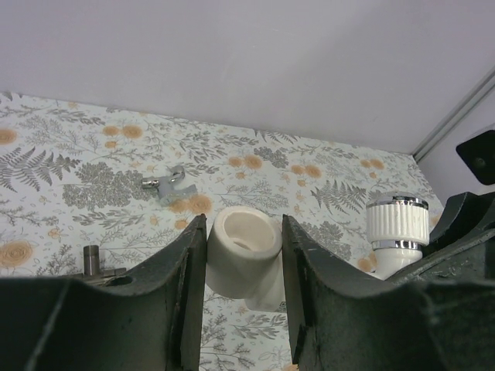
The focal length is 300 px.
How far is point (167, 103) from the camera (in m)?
0.666
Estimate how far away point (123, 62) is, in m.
0.581
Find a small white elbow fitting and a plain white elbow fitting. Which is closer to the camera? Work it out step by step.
Small white elbow fitting: at (397, 231), depth ≈ 18.4 cm
Plain white elbow fitting: at (244, 239), depth ≈ 15.0 cm
Depths: 15.0 < 18.4
Answer: plain white elbow fitting
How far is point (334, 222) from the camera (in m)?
0.628
